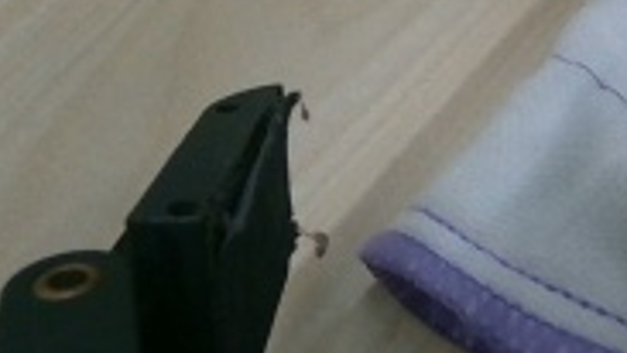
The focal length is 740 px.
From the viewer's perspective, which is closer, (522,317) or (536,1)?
(522,317)

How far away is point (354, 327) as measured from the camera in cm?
12.6

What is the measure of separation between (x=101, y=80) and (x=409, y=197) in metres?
0.063

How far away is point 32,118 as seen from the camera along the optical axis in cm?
14.4

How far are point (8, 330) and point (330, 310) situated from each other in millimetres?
69

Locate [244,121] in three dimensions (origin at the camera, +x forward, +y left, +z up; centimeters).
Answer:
(9.0, 0.8, 0.7)

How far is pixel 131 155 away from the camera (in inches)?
5.51

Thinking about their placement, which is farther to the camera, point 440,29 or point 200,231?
point 440,29

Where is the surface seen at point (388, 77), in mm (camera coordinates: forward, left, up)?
(143, -15, 19)

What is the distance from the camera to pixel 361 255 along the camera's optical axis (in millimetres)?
128

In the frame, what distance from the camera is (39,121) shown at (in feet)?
0.471

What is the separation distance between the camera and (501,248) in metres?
0.107

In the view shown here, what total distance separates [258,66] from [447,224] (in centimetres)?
5.0

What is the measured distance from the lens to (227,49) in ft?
0.484

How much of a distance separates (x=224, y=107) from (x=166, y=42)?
5.9cm

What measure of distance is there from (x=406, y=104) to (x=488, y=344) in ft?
0.155

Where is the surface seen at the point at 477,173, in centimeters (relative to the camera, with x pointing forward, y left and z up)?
(11.6, -2.6, 0.1)

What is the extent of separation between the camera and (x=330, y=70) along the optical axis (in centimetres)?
14.5

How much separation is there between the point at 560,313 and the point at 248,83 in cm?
7.1

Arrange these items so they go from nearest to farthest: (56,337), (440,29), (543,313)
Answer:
(56,337) → (543,313) → (440,29)

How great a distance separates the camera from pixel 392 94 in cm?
14.2

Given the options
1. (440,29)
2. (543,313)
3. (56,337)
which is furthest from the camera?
(440,29)
